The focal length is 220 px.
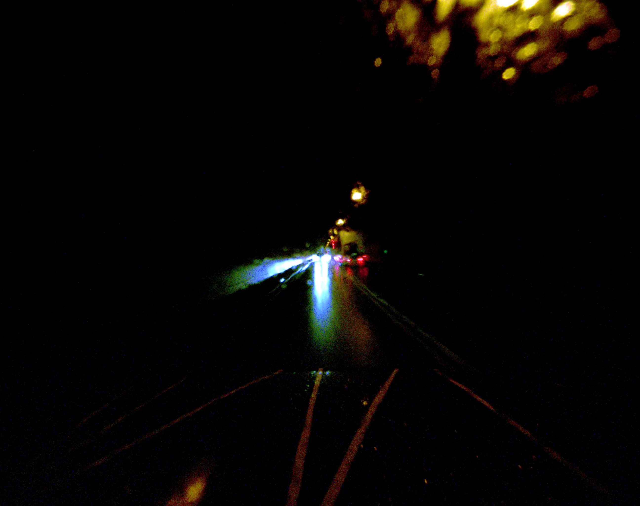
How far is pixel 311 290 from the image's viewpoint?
10399mm

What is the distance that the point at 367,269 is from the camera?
20.3 meters

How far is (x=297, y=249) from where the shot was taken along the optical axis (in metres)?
31.5

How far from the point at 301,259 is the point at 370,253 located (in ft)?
53.3

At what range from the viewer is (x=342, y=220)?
21.1 meters

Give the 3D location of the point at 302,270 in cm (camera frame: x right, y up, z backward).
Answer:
(-191, -150, -2255)

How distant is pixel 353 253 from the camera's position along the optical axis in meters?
20.0

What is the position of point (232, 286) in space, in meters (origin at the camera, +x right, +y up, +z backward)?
(-3.39, -1.19, -8.60)

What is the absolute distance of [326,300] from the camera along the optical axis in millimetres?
8125

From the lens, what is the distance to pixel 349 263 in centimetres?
2102

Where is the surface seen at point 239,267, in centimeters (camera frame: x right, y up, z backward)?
(-351, -53, -969)

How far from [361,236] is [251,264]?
12300mm

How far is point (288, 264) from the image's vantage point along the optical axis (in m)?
22.2

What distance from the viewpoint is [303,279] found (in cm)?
1497
